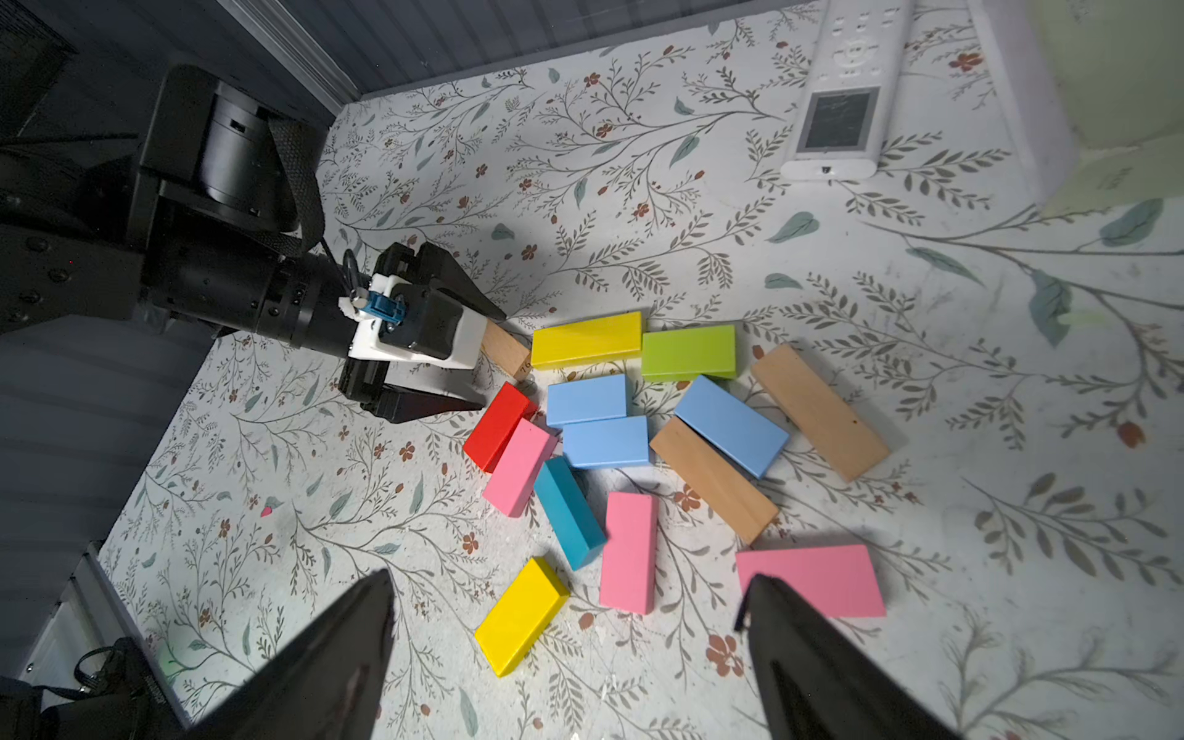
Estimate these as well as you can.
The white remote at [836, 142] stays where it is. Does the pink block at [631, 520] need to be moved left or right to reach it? right
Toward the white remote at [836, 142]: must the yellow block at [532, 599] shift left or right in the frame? right
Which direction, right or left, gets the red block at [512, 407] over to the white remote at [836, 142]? right
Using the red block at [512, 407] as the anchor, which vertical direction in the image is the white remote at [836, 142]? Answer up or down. up
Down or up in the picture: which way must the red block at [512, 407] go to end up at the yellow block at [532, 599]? down
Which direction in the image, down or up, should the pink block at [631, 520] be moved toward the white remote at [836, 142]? up
